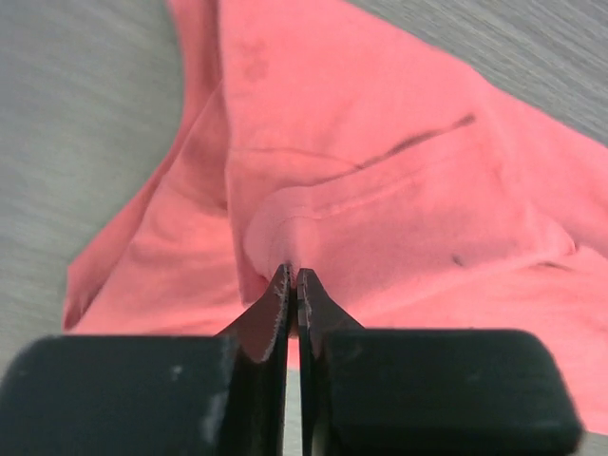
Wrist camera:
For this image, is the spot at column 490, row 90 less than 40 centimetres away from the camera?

yep

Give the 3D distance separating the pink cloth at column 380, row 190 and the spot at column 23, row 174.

20.9 centimetres

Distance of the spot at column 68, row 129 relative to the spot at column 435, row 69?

22.2 centimetres

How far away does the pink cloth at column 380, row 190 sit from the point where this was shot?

23.9 centimetres

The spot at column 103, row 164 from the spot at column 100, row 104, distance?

3.3 centimetres

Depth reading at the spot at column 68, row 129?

20.6 centimetres

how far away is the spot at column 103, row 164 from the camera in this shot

21.3 centimetres

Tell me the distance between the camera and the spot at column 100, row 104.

20.7 centimetres

